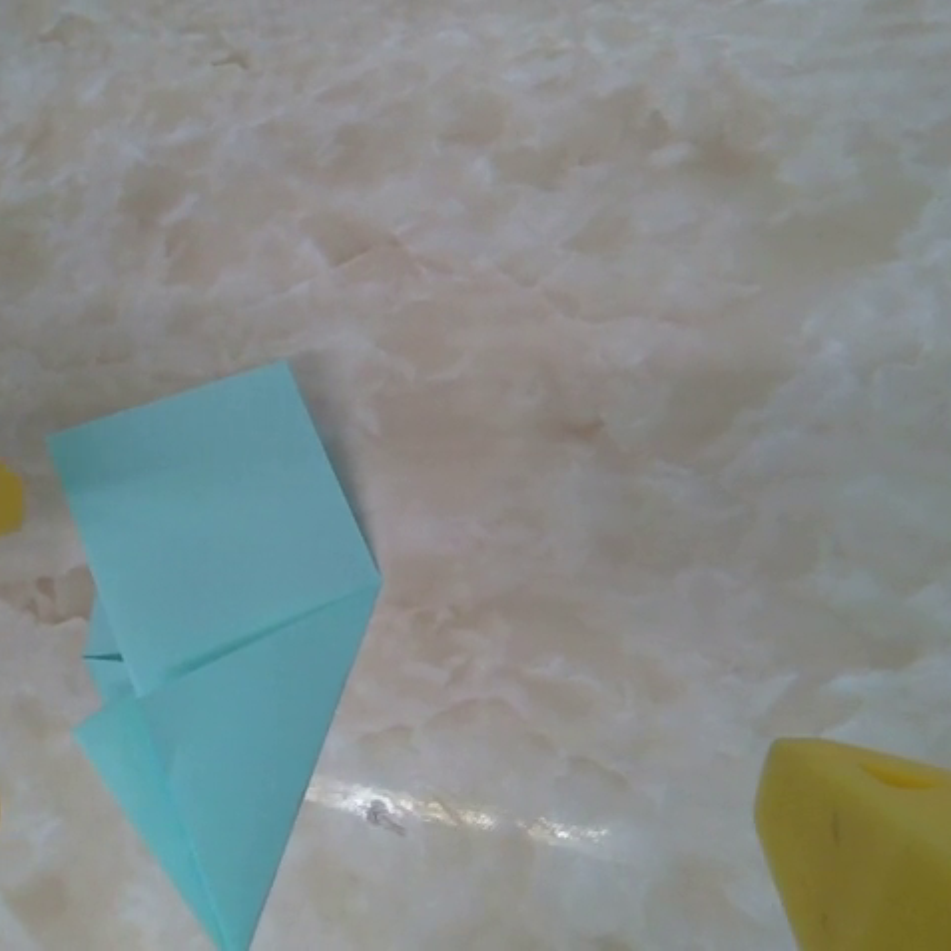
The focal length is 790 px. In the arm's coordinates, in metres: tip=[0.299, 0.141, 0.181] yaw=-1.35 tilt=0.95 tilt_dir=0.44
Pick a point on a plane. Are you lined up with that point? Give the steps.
Plane: at (224, 595)
Going straight down, the gripper lands at: (536, 834)
Gap right in the image ≈ -0.097 m
Gap up in the image ≈ 0.077 m
Image right, in the arm's axes = (cos(yaw), sin(yaw)) = (cos(-1.35), sin(-1.35)) = (0.219, -0.976)
Image up, in the arm's axes = (-sin(yaw), cos(yaw)) = (0.976, 0.219)
Move = gap right * image right + gap up * image up = -0.097 * (0.219, -0.976) + 0.077 * (0.976, 0.219) = (0.054, 0.112) m
Goal = tip + move = (0.299, 0.141) + (0.054, 0.112) = (0.353, 0.253) m
Distance to move = sqrt(0.054^2 + 0.112^2) = 0.124 m
Lined up (within 0.02 m)? 0.124 >= 0.02, so no
